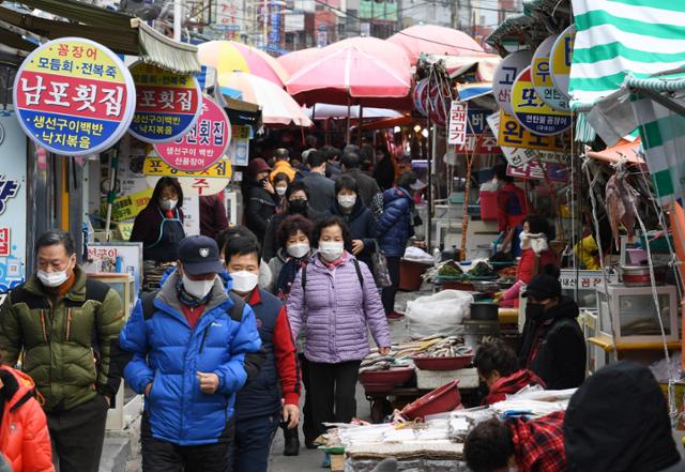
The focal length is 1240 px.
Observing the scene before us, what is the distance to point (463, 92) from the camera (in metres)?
16.5

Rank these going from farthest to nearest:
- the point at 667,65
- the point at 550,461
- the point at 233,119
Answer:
1. the point at 233,119
2. the point at 667,65
3. the point at 550,461

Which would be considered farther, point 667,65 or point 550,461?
point 667,65

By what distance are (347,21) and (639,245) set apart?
222 feet

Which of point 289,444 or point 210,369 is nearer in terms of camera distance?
point 210,369

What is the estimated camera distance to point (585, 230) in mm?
12461

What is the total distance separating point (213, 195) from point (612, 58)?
829 cm

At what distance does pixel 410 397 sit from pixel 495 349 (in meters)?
2.01

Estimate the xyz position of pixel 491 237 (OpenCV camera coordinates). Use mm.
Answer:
(2173, 16, 18109)

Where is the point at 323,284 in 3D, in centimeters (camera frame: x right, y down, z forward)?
(-14, 35, 916)

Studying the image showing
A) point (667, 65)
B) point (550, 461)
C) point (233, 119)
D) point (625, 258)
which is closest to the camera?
point (550, 461)

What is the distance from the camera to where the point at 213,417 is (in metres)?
6.34

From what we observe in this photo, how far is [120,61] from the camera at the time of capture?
27.2 ft

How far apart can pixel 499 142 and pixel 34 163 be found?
18.7 ft

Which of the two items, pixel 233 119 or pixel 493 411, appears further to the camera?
pixel 233 119

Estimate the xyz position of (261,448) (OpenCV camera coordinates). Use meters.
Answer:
(-0.46, 1.22, 7.14)

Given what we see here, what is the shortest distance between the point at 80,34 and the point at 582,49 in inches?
148

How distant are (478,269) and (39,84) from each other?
7.60 m

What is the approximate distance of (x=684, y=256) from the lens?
7.32 metres

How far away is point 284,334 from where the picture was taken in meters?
7.30

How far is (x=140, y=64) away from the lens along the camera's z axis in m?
10.3

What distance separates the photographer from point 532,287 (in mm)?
9352

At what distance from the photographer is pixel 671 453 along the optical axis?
3.60 m
